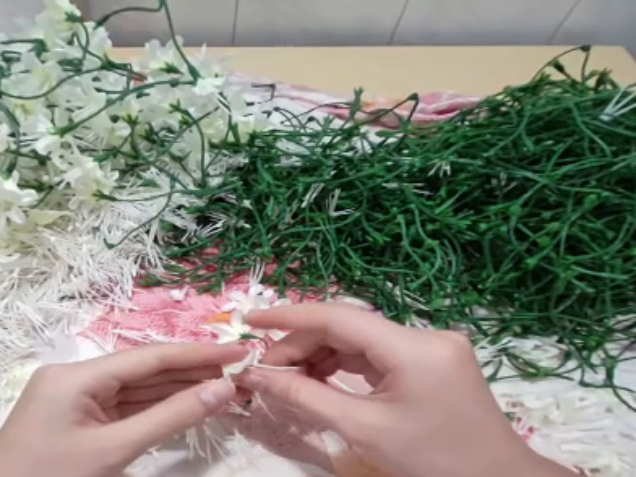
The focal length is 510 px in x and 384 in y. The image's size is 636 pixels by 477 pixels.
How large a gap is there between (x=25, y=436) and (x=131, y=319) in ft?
0.49

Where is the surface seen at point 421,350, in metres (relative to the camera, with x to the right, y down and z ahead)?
(0.035, 0.050, 0.181)

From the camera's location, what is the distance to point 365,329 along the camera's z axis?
0.622ft

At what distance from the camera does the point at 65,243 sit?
283 mm

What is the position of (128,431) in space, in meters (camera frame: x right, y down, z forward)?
(-0.062, 0.084, 0.152)

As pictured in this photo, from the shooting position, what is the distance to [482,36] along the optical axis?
0.64 metres

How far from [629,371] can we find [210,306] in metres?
0.24

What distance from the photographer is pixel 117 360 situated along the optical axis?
0.17 m

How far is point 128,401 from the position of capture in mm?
191

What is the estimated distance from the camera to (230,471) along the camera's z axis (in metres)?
0.22

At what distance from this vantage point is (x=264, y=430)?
9.63 inches

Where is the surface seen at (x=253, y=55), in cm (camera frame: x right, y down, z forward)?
(-12.3, -37.8, 100.5)

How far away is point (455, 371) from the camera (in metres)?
0.18

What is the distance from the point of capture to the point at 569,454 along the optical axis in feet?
0.89
